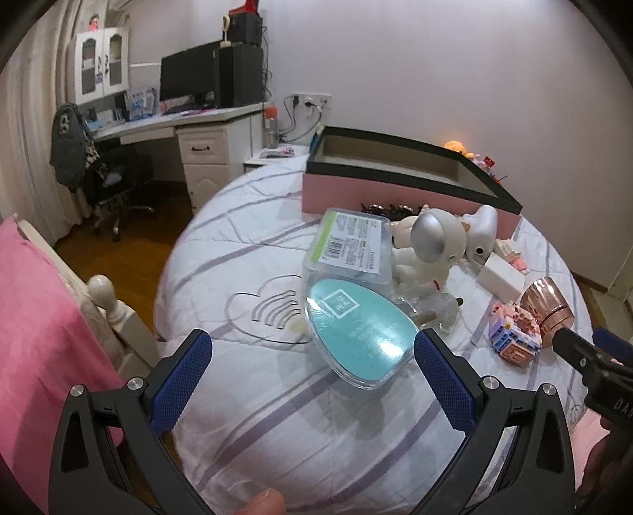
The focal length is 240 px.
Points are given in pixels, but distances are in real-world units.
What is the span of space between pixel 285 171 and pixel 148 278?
1.138 m

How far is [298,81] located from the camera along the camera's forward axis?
116.3cm

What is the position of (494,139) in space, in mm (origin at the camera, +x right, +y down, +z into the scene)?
(1121, -739, 1035)

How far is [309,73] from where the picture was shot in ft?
3.659

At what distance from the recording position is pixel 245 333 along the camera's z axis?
14.7 cm

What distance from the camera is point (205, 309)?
159 millimetres

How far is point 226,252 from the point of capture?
203mm

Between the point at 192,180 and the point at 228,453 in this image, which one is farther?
the point at 192,180

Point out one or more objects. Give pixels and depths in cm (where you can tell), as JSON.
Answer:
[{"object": "pastel brick model", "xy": [514, 337], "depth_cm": 12.5}, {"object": "monitor", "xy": [190, 79], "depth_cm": 109.5}, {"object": "teal egg-shaped clear case", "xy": [356, 341]}, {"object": "bedpost", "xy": [103, 289], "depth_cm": 36.5}, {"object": "green label", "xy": [350, 246], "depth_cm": 17.2}]

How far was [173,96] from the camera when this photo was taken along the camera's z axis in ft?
3.888

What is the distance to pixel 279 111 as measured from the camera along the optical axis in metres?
1.300

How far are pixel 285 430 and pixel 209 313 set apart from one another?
93 mm

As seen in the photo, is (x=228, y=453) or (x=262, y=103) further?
(x=262, y=103)

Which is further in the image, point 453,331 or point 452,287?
point 452,287

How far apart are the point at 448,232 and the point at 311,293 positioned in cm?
10.3

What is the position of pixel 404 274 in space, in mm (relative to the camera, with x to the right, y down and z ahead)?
(69, 10, 172)

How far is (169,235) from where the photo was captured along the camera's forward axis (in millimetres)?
1382

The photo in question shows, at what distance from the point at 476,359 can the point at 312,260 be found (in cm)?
13.8
